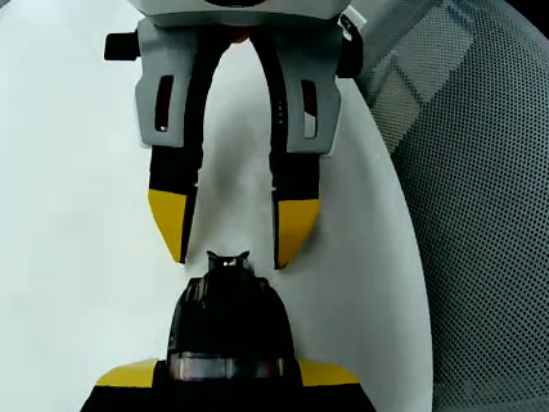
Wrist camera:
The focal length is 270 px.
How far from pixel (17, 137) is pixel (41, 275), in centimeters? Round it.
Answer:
About 17cm
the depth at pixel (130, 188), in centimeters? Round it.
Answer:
About 18cm
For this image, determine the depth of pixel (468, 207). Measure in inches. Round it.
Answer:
About 7in
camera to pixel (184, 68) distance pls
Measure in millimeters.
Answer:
About 106mm
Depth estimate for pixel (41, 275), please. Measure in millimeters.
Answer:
About 139mm
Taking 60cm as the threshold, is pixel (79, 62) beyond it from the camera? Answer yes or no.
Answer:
No
